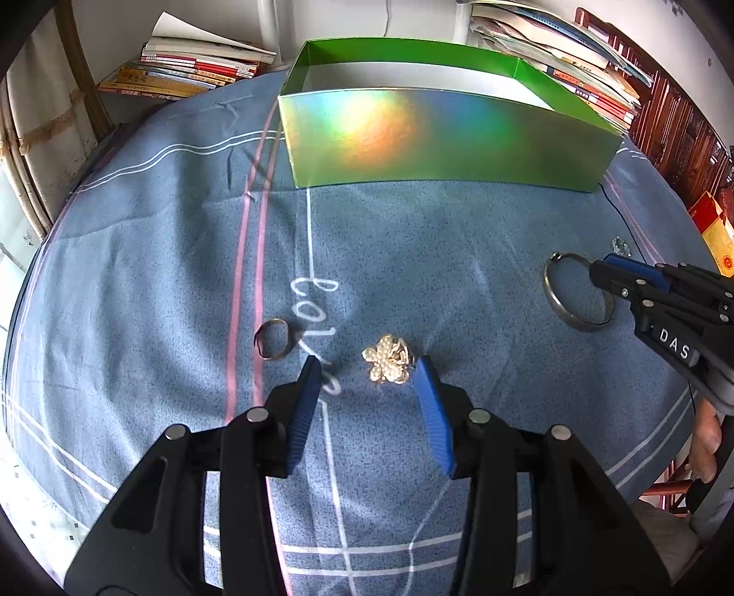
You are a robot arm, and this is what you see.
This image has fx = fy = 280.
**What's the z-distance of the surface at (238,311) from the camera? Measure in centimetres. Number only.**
14

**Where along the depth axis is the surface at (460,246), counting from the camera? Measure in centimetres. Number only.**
16

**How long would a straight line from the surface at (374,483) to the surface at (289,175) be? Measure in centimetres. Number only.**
20

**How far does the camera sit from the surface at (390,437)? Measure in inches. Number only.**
4

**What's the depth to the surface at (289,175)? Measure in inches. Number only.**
8

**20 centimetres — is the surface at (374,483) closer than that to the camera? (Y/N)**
Y

